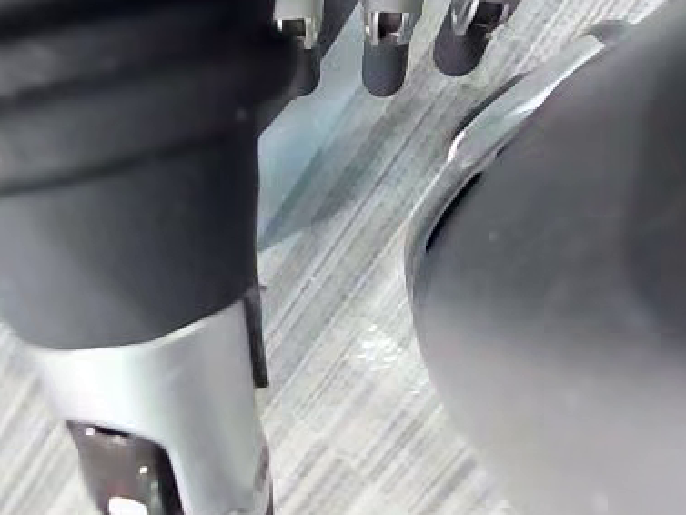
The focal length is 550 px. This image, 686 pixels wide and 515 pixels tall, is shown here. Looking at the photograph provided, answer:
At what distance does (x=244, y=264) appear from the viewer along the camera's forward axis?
6.1 cm

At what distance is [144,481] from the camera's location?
0.201ft

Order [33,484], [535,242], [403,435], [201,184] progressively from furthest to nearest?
[33,484] > [403,435] > [535,242] > [201,184]

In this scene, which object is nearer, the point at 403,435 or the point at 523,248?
the point at 523,248

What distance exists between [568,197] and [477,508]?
0.593 metres

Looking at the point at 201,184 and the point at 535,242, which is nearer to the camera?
the point at 201,184

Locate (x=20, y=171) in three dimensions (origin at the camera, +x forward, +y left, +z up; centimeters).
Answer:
(4.5, 2.7, 0.7)

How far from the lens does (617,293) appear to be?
99mm

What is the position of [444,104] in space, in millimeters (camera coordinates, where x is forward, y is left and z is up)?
(585, -107, 163)

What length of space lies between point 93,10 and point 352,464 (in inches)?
26.41

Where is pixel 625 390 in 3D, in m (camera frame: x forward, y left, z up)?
(0.097, -0.046, -0.021)

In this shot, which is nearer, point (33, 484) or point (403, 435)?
point (403, 435)

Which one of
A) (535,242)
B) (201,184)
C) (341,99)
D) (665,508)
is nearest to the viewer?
(201,184)

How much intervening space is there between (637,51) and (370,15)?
0.294 feet

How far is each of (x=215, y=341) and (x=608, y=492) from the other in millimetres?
83

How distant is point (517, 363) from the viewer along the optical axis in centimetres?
12.5

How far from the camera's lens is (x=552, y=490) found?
0.408 ft

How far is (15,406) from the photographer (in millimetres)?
768

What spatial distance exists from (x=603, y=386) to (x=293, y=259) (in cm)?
55.1

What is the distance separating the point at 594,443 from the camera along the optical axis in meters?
0.107

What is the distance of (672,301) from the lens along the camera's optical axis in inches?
3.48

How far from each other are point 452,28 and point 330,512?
62.5cm

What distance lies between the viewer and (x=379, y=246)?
2.034 ft
